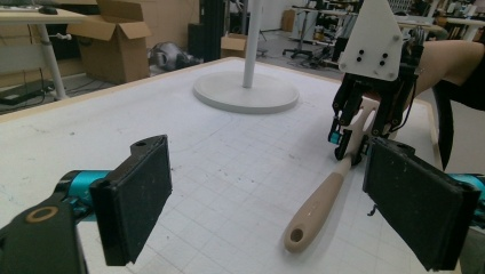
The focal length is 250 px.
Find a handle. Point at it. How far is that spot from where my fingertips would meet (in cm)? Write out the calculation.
Where the fingertips would meet: at (263, 153), depth ≈ 11.4 cm
Handle: at (305, 225), depth ≈ 19.7 cm
Ahead = object depth - fingertip depth = 19.7 - 11.4 = 8.3 cm
Right of the fingertips ≈ 4.1 cm
Down from the fingertips ≈ 6.3 cm
Total distance = sqrt(ahead^2 + right^2 + down^2) = sqrt(8.3^2 + 4.1^2 + 6.3^2) = 11.2 cm
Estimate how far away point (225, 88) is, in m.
0.478
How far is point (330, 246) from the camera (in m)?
0.205
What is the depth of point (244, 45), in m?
2.595
